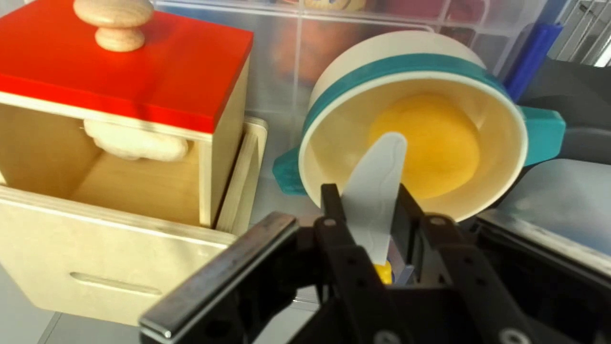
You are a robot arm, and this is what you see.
What's the camera depth reading for the pale soft toy at (136, 141)? Roughly is fine.
It's 23 centimetres away.
Is point (54, 125) more in the foreground than point (381, 179)?
No
Give the depth of point (64, 46) relative to the camera. Roughly is fine.
About 16 centimetres from the camera.
i need the depth for point (64, 238)
Roughly is fine.
Maybe 19 centimetres.
Using depth, how far is point (381, 179) from the pale soft toy at (136, 141)? Roughly is fine.
About 16 centimetres, straight-line.
Need depth of point (143, 122) from the camera. Roughly is fine.
Estimated at 15 centimetres.
In this picture, how far from the camera is point (148, 142)? Roughly is fine.
23 centimetres from the camera.
Find the depth of point (530, 140). Roughly is fine.
Its depth is about 18 centimetres.
